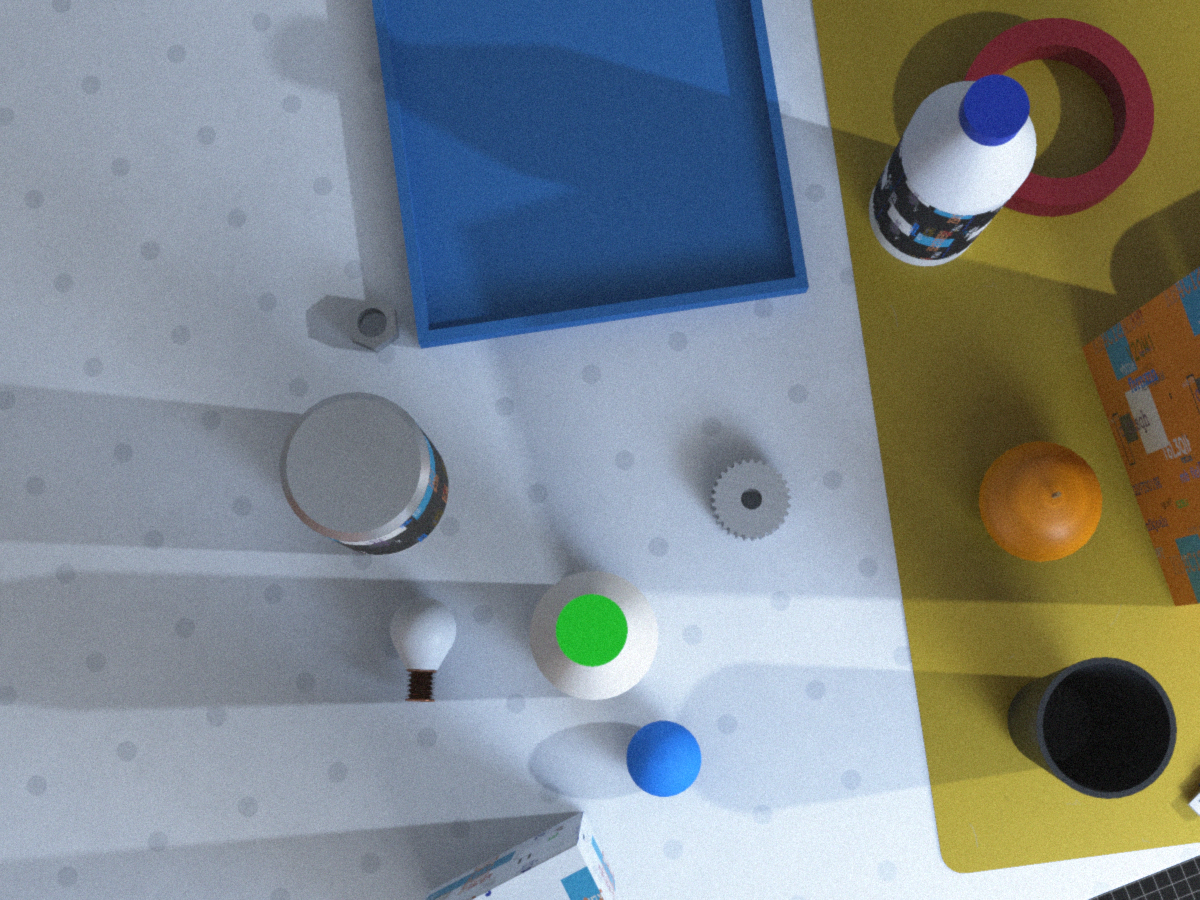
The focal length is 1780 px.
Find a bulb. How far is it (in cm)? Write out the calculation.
Pixel: (422, 642)
Endpoints: (423, 597), (423, 701)
Span in pixels = 701 − 597 = 104 px
True span ≈ 5.5 cm
Depth = focal length × true span ÷ span in pixels = 1780 × 5.5 ÷ 104 = 94.1 cm
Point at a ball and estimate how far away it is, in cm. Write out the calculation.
Pixel: (663, 758)
Endpoints: (663, 721), (663, 796)
Span in pixels = 796 − 721 = 75 px
True span ≈ 3.9 cm
Depth = focal length × true span ÷ span in pixels = 1780 × 3.9 ÷ 75 = 92.6 cm
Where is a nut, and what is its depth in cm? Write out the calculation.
Pixel: (362, 313)
Endpoints: (352, 340), (394, 309)
Span in pixels = √((394 − 352)² + (340 − 309)²) = 52 px
True span ≈ 2.8 cm
Depth = focal length × true span ÷ span in pixels = 1780 × 2.8 ÷ 52 = 95.8 cm
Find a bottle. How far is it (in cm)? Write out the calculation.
Pixel: (953, 169)
Endpoints: (905, 131), (1003, 205)
Span in pixels = √((1003 − 905)² + (205 − 131)²) = 123 px
True span ≈ 6.0 cm
Depth = focal length × true span ÷ span in pixels = 1780 × 6.0 ÷ 123 = 86.8 cm
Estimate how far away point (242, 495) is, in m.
0.98
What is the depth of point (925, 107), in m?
0.86
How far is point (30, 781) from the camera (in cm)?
95.8
